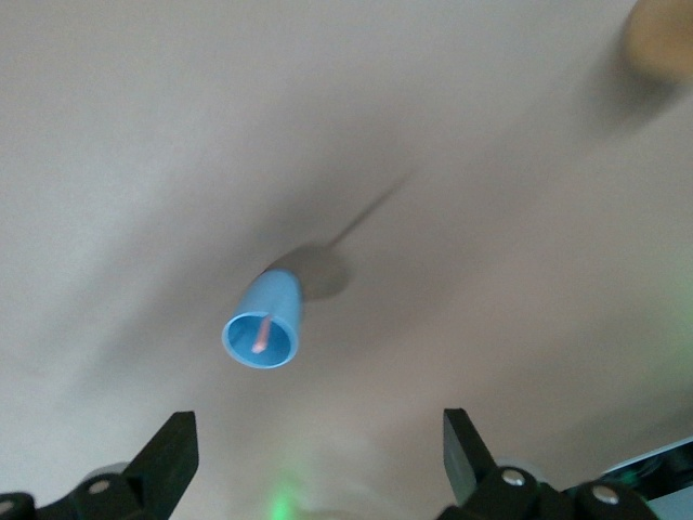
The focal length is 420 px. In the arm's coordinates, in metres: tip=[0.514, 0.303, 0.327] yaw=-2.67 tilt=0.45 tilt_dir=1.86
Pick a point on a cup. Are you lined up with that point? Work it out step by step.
Cup: at (262, 321)
Going straight down, the gripper lands at: (360, 157)
Error right in the image ≈ -0.095 m
Error up in the image ≈ -0.139 m
Image right, in the arm's axes = (cos(yaw), sin(yaw)) = (cos(-2.67), sin(-2.67)) = (-0.891, -0.454)
Image up, in the arm's axes = (-sin(yaw), cos(yaw)) = (0.454, -0.891)
Move = error right · image right + error up · image up = -0.095 · (-0.891, -0.454) + (-0.139) · (0.454, -0.891) = (0.022, 0.167) m
Target = tip + move = (0.514, 0.303) + (0.022, 0.167) = (0.536, 0.470) m
Length of the move = √(0.022² + 0.167²) = 0.168 m
Lined up (within 0.02 m)? 0.168 ≥ 0.02, so no
